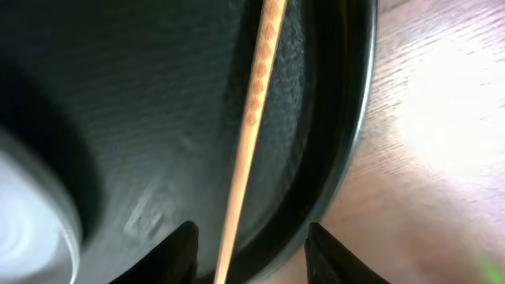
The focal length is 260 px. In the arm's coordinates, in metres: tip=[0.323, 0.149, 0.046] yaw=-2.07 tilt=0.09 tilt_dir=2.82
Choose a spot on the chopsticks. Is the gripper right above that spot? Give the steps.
Chopsticks: pixel (252, 118)
Where the gripper would land: (249, 159)
Gap right in the picture ≈ 0.001 m
Gap up in the picture ≈ 0.025 m
Picture right, in the arm's axes = (cos(yaw), sin(yaw)) = (cos(-2.07), sin(-2.07)) = (-0.479, -0.878)
Picture up, in the arm's axes = (-sin(yaw), cos(yaw)) = (0.878, -0.479)
Move = gap right * picture right + gap up * picture up = 0.001 * (-0.479, -0.878) + 0.025 * (0.878, -0.479) = (0.021, -0.013) m
Goal = tip + move = (0.323, 0.149) + (0.021, -0.013) = (0.344, 0.136) m
Distance to move = sqrt(0.021^2 + (-0.013)^2) = 0.025 m
Lined up (within 0.02 m)? 0.025 >= 0.02, so no
